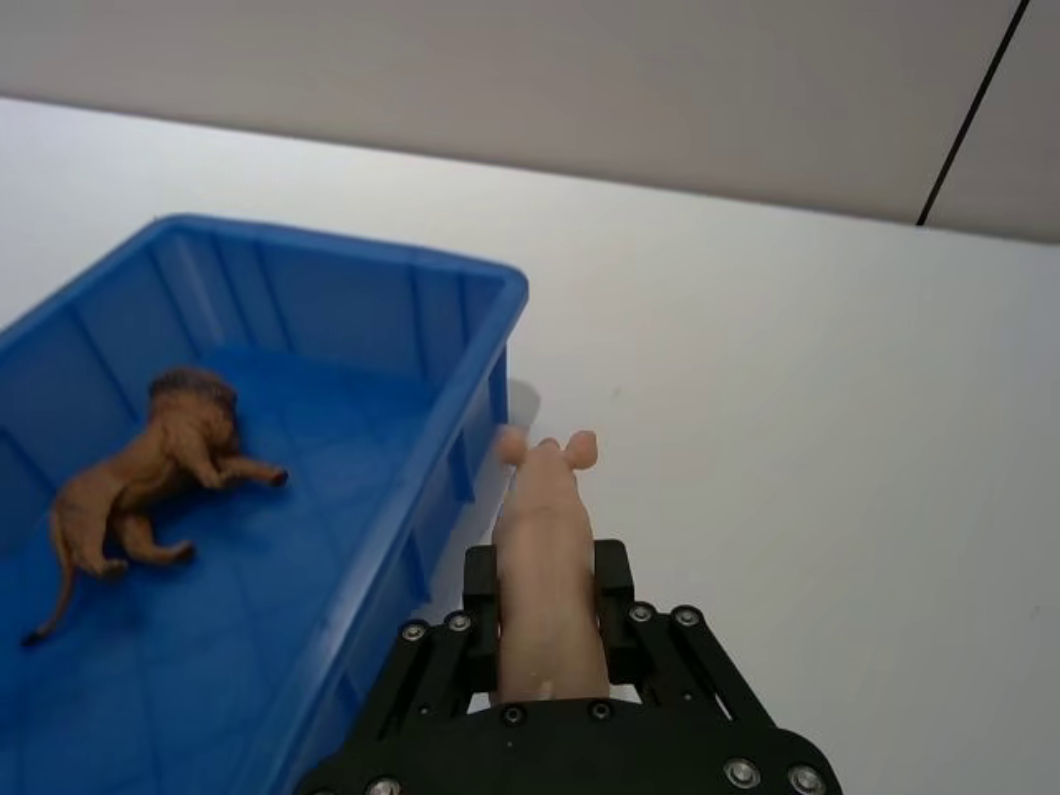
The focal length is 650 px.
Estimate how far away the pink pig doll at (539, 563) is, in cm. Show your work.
Real size ≈ 2.4 cm
Endpoints: (498, 565), (592, 562)
Size in pixels = √((592 - 498)² + (565 - 562)²) = 94 px
Distance from the camera = focal length · real size / size in pixels = 650 · 2.4 / 94 = 16.6 cm
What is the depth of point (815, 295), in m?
0.382
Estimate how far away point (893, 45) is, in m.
0.379
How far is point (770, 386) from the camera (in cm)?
33.0
